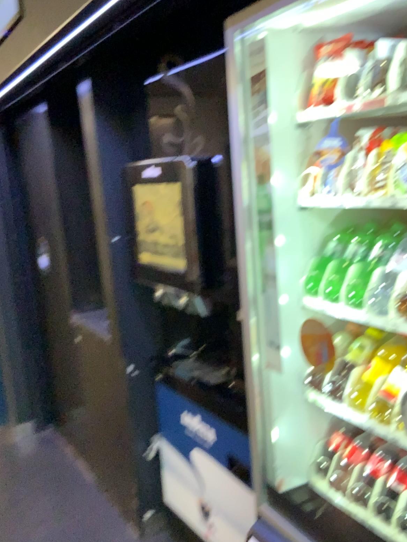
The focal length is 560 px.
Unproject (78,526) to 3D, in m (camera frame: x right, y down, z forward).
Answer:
(-0.55, 1.12, 2.45)

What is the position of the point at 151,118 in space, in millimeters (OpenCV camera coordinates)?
(-167, -490, 1819)

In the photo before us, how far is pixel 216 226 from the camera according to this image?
1620 millimetres

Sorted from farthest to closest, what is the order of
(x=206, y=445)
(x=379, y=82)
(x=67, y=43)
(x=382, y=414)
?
1. (x=206, y=445)
2. (x=67, y=43)
3. (x=382, y=414)
4. (x=379, y=82)

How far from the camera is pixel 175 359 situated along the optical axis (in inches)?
86.3

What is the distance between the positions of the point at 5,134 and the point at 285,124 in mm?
2077

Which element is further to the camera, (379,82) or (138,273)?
(138,273)

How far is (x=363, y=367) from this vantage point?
1.43 m

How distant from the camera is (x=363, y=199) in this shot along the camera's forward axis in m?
1.29

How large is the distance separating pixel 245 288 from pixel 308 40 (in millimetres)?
625

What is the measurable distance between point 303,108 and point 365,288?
0.47 metres

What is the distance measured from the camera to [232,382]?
5.34 ft

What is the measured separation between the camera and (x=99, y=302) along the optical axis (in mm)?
2509

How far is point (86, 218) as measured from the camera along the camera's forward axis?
8.48 feet

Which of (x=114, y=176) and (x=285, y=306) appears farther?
(x=114, y=176)

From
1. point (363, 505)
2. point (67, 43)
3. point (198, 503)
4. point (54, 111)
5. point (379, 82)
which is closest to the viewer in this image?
point (379, 82)

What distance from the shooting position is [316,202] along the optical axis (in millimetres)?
1411

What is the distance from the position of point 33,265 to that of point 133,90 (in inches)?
49.7

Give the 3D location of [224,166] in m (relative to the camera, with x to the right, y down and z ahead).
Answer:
(0.05, -0.27, 1.43)

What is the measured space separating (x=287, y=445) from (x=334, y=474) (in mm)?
152

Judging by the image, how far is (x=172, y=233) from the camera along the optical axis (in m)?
1.74

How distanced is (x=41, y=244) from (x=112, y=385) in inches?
36.8

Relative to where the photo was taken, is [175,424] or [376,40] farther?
[175,424]
